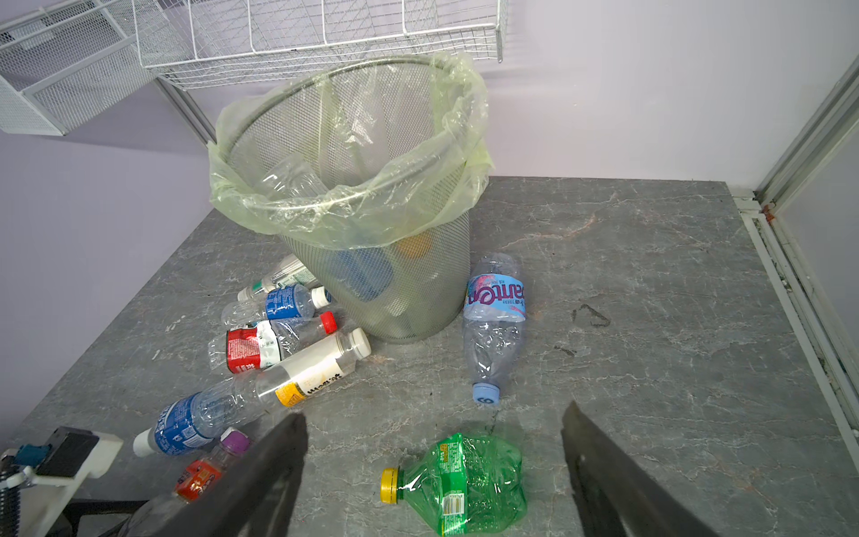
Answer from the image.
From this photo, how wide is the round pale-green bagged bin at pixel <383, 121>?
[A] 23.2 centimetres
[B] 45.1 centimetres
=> [A] 23.2 centimetres
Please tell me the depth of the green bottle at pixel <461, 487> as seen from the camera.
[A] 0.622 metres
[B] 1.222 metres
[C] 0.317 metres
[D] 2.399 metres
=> [C] 0.317 metres
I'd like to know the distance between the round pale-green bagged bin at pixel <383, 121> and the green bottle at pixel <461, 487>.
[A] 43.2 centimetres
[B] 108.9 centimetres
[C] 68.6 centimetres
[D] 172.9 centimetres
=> [A] 43.2 centimetres
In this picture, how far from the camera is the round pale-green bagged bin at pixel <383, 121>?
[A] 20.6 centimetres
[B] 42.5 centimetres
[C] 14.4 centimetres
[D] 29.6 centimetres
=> [B] 42.5 centimetres
